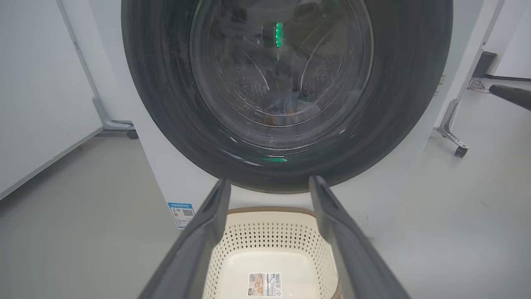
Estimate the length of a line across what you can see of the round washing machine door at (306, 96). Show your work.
Actual size ≈ 43.9 cm
Endpoints: (140, 96), (431, 96)
Size in pixels = 431 - 140 = 291 px
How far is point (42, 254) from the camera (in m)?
0.449
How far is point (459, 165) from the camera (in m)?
1.017
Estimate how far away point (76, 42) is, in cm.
93.1
